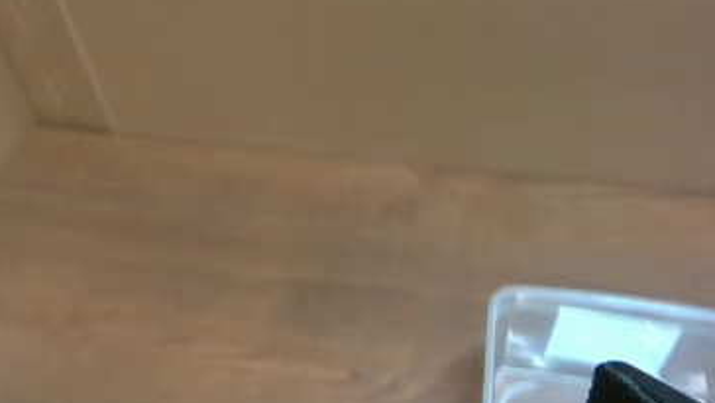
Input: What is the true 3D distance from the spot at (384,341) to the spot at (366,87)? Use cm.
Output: 25.0 cm
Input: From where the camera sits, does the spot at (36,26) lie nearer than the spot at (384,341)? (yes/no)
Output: no
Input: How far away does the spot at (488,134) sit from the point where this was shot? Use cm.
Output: 67.1 cm
